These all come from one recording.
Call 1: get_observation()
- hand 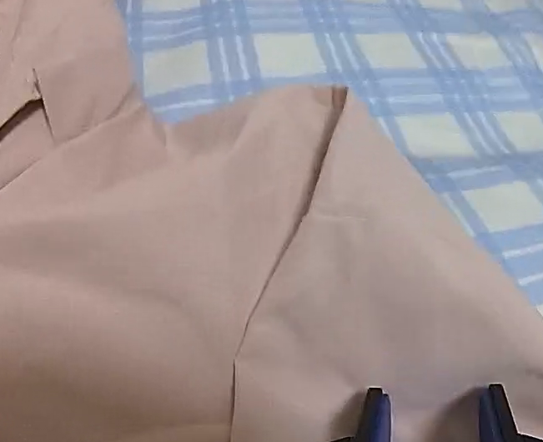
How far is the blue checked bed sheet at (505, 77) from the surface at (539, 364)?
~174 millimeters

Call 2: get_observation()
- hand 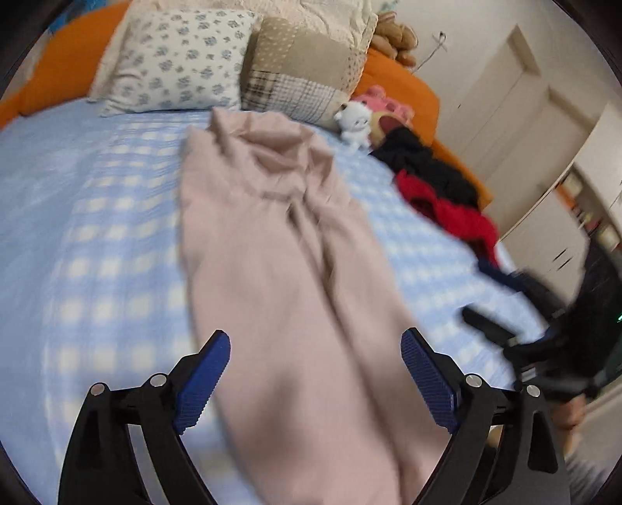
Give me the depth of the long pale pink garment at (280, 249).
Approximately 272 millimeters.

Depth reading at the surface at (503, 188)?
Its depth is about 1806 millimeters.

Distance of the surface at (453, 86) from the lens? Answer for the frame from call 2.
Roughly 1089 millimeters.

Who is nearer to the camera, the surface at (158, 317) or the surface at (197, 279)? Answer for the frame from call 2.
I'd say the surface at (158, 317).

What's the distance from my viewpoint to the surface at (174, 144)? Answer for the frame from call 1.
Its depth is about 150 millimeters.

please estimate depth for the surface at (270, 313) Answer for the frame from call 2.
234 millimeters from the camera.

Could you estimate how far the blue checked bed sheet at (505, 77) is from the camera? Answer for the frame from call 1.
Around 232 millimeters.

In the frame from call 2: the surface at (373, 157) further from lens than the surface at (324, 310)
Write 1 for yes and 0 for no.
1

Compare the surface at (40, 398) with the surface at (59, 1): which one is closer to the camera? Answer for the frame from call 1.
The surface at (40, 398) is nearer the lens.

